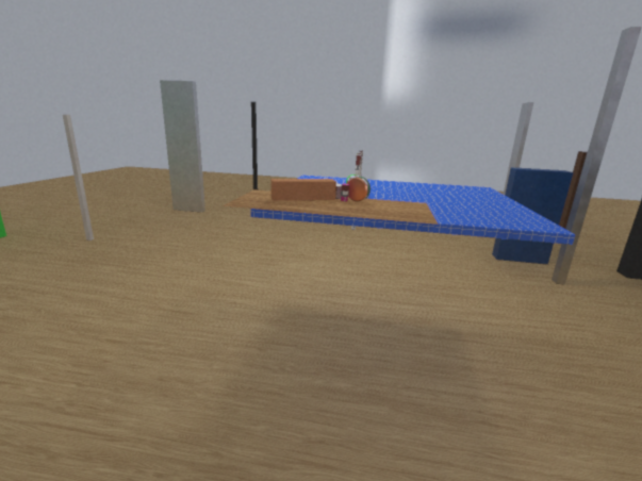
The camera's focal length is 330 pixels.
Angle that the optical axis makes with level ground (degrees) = 20 deg
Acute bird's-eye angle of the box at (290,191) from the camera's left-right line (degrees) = 12 deg
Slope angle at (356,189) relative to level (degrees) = 90 deg
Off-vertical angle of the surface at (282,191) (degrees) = 0 deg
